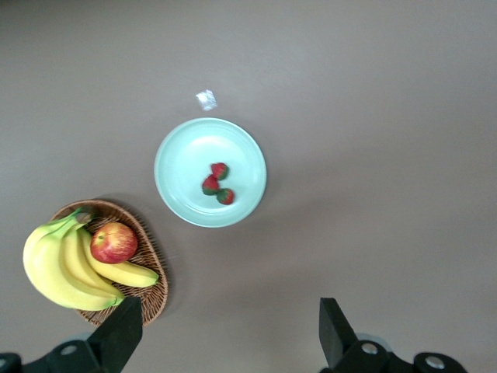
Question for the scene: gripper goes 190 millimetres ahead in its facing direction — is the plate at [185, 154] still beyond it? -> yes
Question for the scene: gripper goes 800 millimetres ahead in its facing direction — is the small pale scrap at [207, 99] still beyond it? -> no
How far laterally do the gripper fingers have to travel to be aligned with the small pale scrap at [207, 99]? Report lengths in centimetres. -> Around 6.9 centimetres left.
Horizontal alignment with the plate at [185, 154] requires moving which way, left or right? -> Left for the plate at [185, 154].
